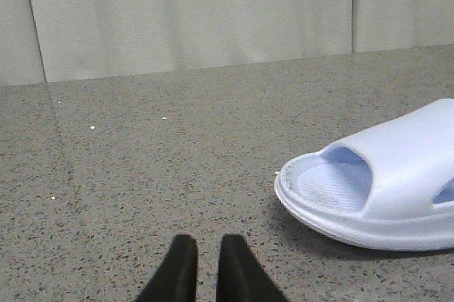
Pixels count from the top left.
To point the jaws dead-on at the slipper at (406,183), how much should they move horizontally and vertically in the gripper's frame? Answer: right: 0.104 m, down: 0.029 m
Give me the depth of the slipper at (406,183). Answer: 0.230 m
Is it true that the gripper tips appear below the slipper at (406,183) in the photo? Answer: yes
